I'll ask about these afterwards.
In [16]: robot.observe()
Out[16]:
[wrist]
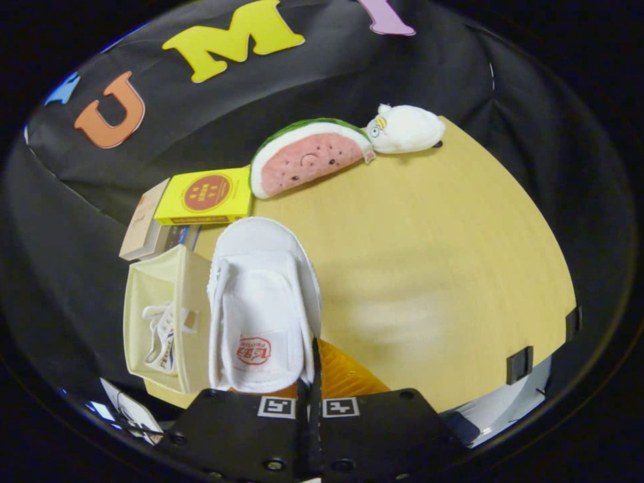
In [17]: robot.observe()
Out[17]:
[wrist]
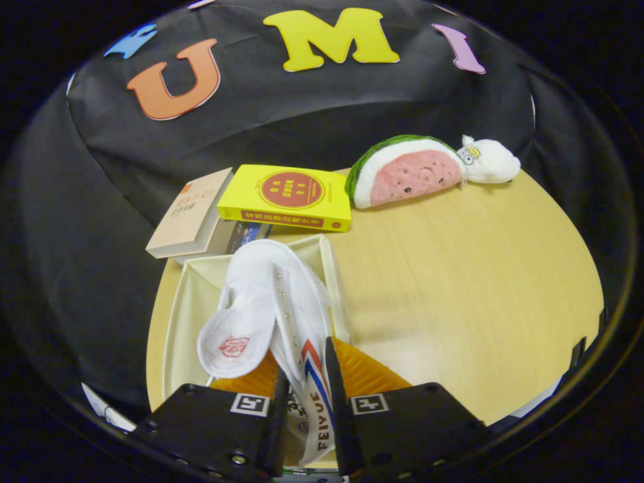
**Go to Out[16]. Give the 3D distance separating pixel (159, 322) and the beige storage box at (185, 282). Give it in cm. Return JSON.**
{"value_cm": 16.3}

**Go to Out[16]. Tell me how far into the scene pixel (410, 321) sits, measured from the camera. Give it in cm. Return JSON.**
{"value_cm": 29.2}

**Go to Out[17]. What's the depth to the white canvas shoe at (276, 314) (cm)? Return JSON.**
{"value_cm": 11.8}

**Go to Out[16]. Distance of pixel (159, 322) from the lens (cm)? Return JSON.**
{"value_cm": 30.0}

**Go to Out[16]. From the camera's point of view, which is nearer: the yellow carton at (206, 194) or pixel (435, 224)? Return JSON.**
{"value": "pixel (435, 224)"}

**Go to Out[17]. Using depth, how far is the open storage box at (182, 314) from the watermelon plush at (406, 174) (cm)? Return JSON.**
{"value_cm": 46.5}

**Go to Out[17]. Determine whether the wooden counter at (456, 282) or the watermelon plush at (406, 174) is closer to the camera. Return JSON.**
{"value": "wooden counter"}

